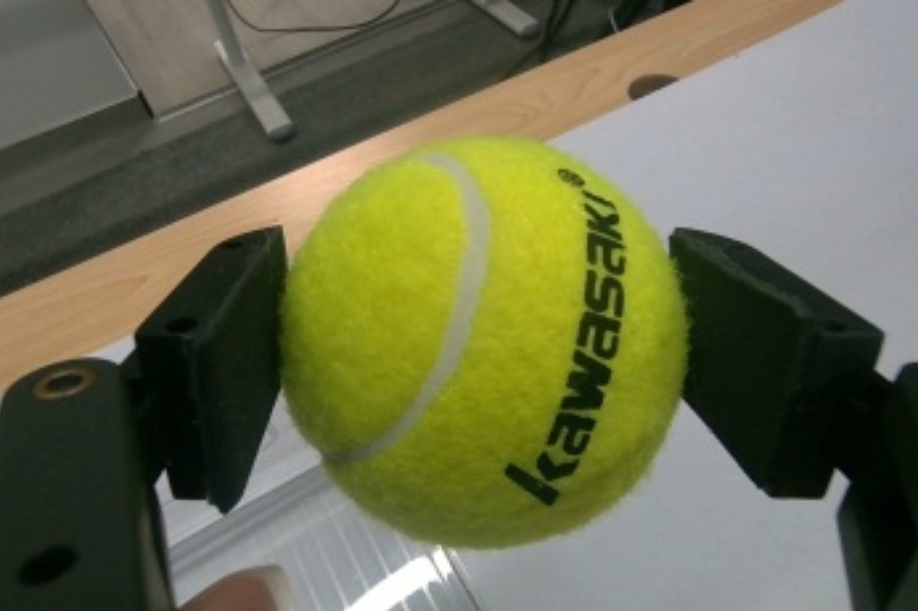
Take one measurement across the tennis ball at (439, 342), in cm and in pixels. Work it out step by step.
Physical size ≈ 6.8 cm
Opposite edges: (281, 342), (683, 342)
Size in pixels = 683 − 281 = 402 px
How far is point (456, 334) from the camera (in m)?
0.082
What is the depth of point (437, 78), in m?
1.686
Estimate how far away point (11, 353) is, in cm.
35.6
